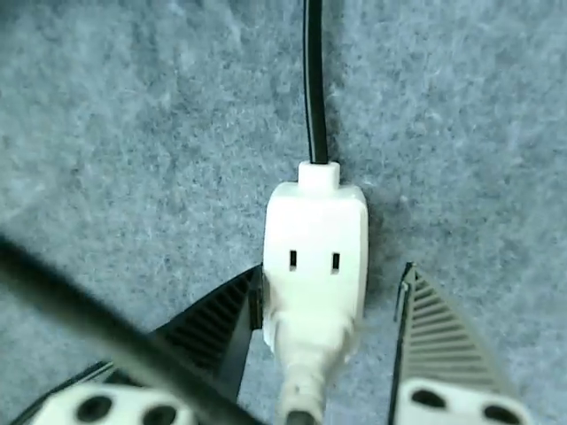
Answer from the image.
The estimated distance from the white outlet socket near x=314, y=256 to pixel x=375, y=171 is 3.3 centimetres.
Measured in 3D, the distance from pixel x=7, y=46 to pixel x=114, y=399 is 9.8 centimetres.
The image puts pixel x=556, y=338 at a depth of 14.9 centimetres.
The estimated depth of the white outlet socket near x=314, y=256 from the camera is 11.3 centimetres.
